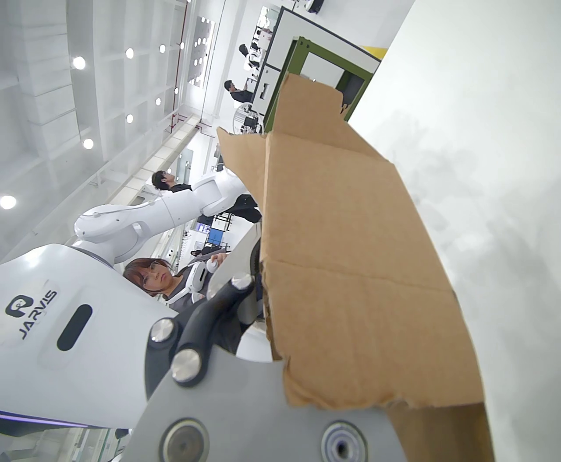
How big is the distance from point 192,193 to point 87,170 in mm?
5643

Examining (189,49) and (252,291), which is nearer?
(252,291)

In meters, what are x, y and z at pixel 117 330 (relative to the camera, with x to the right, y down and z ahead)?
(-0.261, 0.187, 0.326)

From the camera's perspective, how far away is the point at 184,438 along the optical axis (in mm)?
42

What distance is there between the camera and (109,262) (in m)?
0.447

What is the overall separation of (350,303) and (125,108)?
643.9 centimetres

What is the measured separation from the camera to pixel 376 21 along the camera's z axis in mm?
1611

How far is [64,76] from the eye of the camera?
3.399 meters

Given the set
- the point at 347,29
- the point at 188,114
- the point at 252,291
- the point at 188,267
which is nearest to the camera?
the point at 252,291

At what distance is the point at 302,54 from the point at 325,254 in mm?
906

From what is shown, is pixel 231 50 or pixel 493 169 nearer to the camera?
pixel 493 169

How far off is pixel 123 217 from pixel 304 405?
0.546 metres

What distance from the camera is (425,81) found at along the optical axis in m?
0.331

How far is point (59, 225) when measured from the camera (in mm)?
3863

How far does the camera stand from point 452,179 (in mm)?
262

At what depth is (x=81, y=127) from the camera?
420.5 cm

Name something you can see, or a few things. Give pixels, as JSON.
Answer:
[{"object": "white gridded ceiling", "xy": [44, 96]}]

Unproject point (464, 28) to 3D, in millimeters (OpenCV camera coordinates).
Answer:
(292, -291, 274)
